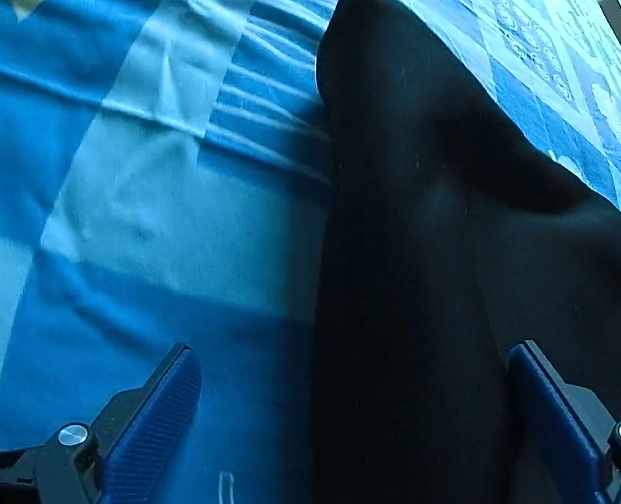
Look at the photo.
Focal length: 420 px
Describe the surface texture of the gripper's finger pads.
finely ridged

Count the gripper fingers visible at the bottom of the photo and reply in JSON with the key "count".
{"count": 2}

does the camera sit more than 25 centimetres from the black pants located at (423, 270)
no

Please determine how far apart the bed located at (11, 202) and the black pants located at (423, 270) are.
12.4 centimetres

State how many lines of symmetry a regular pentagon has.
A regular pentagon has five lines of symmetry.

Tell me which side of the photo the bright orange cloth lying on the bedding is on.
The cloth is black, on the right

